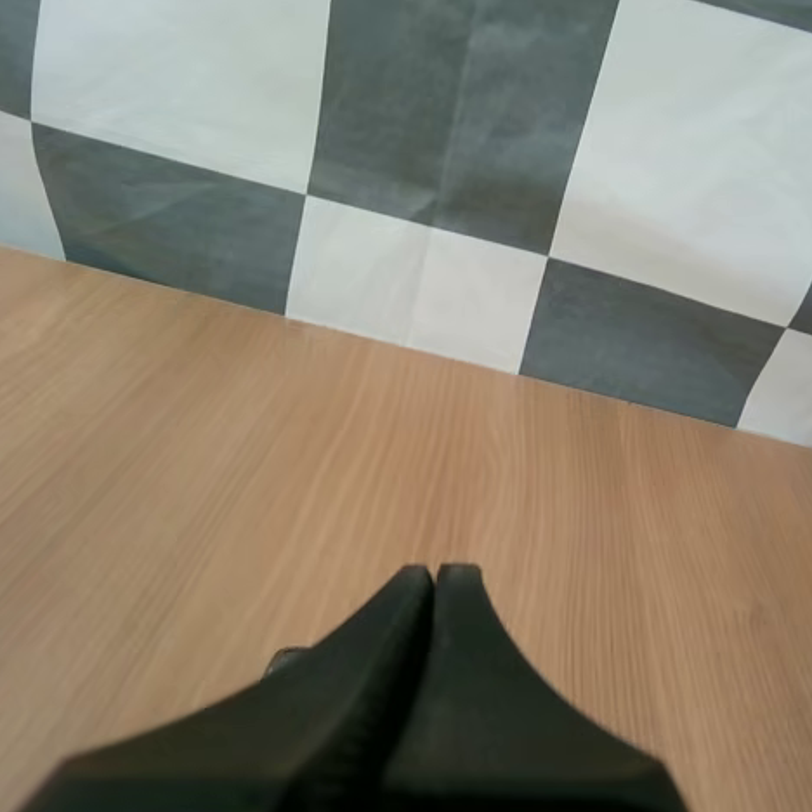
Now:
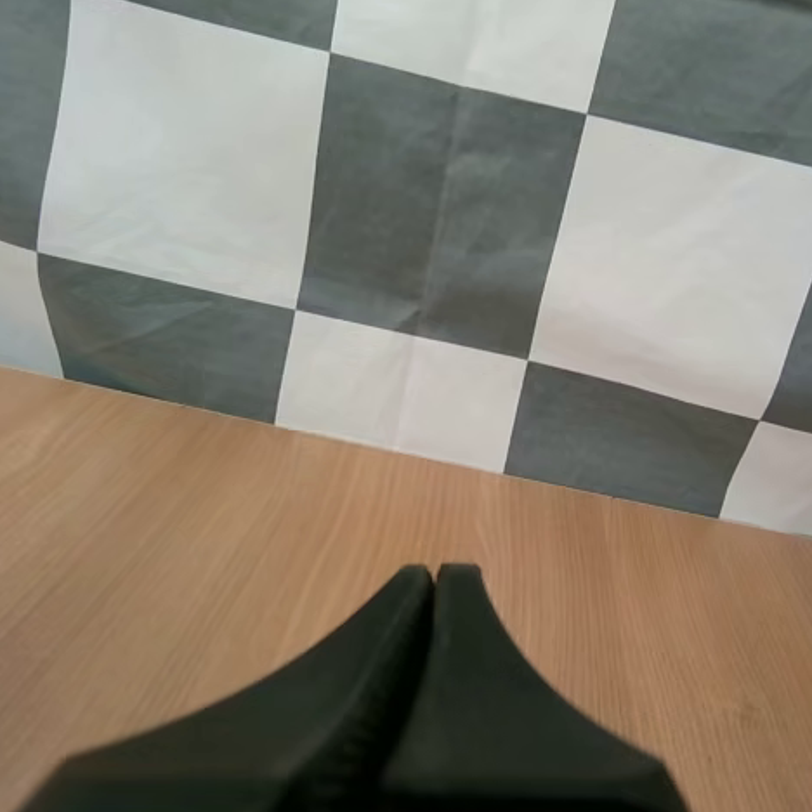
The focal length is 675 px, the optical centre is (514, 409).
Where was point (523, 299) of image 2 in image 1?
[545, 190]
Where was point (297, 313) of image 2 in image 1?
[308, 198]
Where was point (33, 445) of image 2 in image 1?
[37, 326]
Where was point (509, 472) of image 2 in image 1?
[524, 373]
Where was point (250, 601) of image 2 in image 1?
[261, 487]
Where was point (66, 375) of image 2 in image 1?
[69, 257]
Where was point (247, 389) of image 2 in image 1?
[255, 278]
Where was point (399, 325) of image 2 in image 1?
[415, 214]
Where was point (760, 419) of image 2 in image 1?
[788, 326]
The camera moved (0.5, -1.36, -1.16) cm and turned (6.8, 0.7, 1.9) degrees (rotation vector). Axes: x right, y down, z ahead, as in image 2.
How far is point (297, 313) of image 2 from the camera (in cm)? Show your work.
Same point in image 1: (308, 198)
Lens distortion: small
With the camera's turn undone = (308, 198) rotated by (-6.8, -0.7, -1.9) degrees = (300, 289)
Shift in y = 289 - 313 = -24 px
Pixels from centre = 289 - 409 = -120 px
Depth = (focal length * move down - pixels from centre * move ahead) / shift = (675 * (-1.36) - (-120) * (-1.16)) / (-24) = (-918 - 139.2) / (-24) = -1057.2 / (-24) = 44.1 cm
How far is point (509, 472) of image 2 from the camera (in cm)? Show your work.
Same point in image 1: (524, 373)
Lens distortion: small
With the camera's turn undone = (524, 373) rotated by (-6.8, -0.7, -1.9) degrees = (516, 453)
Shift in y = 453 - 472 = -19 px
Pixels from centre = 453 - 409 = 44 px
Depth = (focal length * move down - pixels from centre * move ahead) / shift = (675 * (-1.36) - 44 * (-1.16)) / (-19) = (-918 - (-51.04)) / (-19) = -866.96 / (-19) = 45.6 cm
